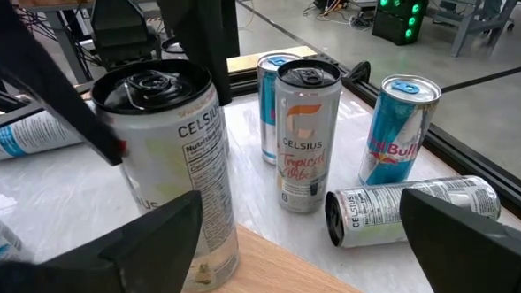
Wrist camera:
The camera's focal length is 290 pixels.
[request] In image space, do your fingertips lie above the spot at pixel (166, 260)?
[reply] Yes.
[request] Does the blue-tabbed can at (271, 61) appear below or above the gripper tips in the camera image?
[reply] The blue-tabbed can at (271, 61) appears above the gripper tips in the camera image.
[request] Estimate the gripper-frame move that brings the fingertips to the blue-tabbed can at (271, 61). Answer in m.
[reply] The TCP reaches the blue-tabbed can at (271, 61) after a tool-frame translation of 0.013 m left, 0.044 m up and 0.242 m forward.
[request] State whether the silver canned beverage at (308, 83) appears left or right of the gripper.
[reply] right
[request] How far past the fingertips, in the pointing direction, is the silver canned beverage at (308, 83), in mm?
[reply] Something like 145 mm.
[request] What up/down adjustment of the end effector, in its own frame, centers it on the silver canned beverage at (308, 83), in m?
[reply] The gripper's vertical error to the silver canned beverage at (308, 83), expressed in its own frame, is 0.030 m up.
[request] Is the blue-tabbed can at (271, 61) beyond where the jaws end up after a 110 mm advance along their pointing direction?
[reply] Yes.
